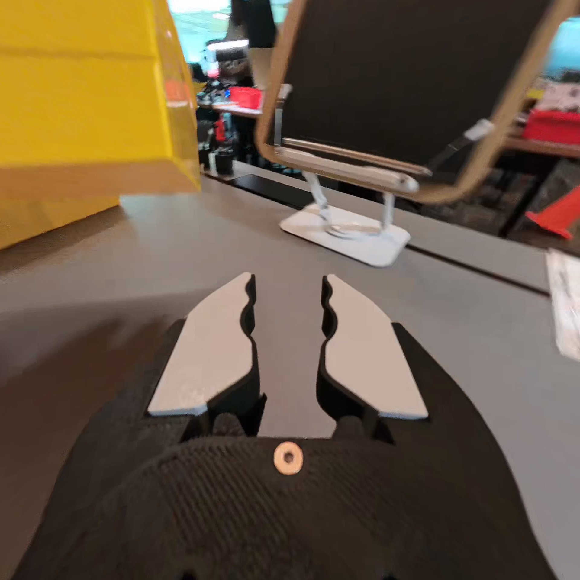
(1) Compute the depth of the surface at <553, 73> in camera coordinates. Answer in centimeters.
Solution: Approx. 471.5 centimeters.
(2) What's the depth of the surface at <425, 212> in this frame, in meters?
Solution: Approx. 2.399 meters.
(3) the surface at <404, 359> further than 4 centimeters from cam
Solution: Yes.
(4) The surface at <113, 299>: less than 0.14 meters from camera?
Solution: No.
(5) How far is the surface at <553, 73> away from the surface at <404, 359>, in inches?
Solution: Approx. 317.5 inches.
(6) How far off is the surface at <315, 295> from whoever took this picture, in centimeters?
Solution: Approx. 34.3 centimeters.
